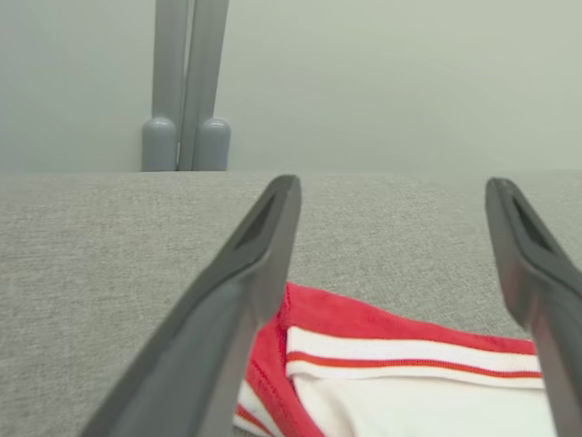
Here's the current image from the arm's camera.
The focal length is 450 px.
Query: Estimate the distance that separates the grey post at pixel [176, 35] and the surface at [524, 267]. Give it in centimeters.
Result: 54.0
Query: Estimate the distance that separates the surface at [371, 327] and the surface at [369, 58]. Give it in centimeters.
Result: 51.0
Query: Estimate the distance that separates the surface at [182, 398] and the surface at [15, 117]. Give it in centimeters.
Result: 58.5
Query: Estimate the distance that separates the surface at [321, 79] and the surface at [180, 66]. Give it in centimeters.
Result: 18.5
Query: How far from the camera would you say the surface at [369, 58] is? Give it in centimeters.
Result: 62.0
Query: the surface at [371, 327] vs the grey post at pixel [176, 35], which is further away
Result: grey post at pixel [176, 35]
